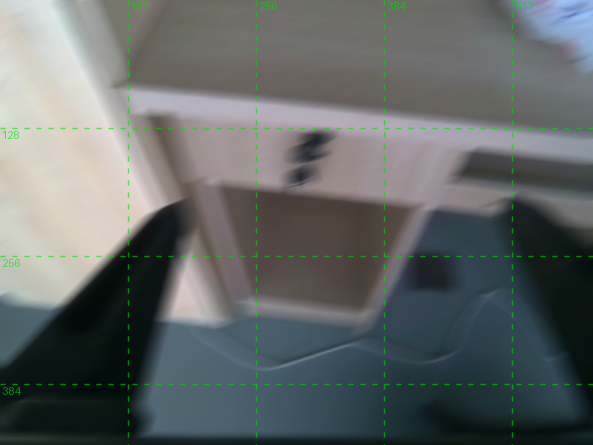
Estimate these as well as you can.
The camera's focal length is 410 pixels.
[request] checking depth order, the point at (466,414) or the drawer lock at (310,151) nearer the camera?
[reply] The drawer lock at (310,151)
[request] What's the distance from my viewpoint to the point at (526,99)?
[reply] 35.9 centimetres
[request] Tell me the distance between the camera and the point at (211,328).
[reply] 98.2 centimetres
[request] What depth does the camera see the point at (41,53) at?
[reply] 31.8 centimetres
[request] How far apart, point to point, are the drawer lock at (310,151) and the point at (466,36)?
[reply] 20.0 centimetres
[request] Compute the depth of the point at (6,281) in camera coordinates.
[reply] 78.9 centimetres
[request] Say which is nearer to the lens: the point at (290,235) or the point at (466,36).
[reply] The point at (466,36)
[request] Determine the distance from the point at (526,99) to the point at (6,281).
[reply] 91.2 centimetres
